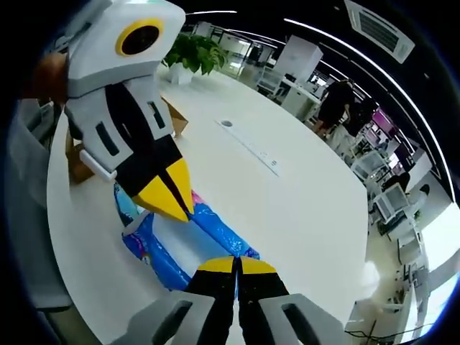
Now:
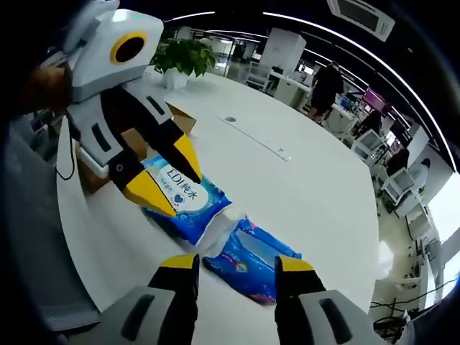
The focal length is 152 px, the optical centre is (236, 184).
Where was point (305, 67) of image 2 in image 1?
[318, 79]
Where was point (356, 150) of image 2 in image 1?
[357, 169]
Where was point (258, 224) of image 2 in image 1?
hidden
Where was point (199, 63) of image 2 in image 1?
[206, 61]
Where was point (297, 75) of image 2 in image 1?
[309, 86]
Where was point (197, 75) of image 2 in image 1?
[203, 73]
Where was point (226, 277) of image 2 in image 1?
hidden
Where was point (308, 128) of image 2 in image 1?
[310, 142]
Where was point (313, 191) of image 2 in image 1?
[301, 212]
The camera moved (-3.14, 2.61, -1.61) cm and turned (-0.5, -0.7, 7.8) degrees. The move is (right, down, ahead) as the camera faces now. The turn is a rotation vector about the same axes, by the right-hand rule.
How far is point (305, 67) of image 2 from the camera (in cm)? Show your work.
Same point in image 1: (318, 79)
Lens distortion: too large to triangulate
Depth by eye ≈ 391.7 cm
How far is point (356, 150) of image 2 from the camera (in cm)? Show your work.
Same point in image 1: (357, 169)
Lens distortion: too large to triangulate
Depth by eye ≈ 174.6 cm
